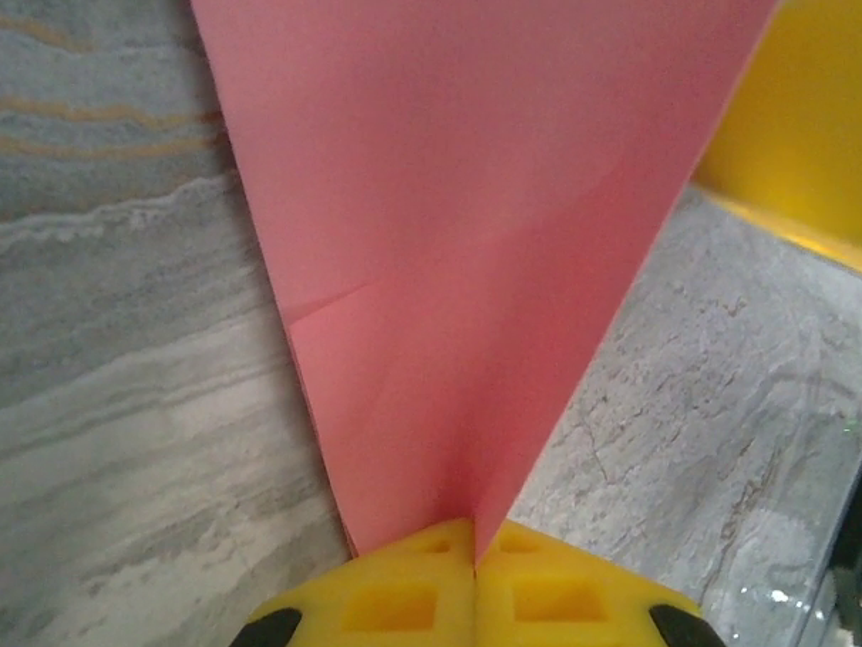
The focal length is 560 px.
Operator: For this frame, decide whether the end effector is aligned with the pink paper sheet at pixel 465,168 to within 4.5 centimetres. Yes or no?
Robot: no
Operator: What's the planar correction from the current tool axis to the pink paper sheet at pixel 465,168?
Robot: 0.1 centimetres left; 5.9 centimetres up
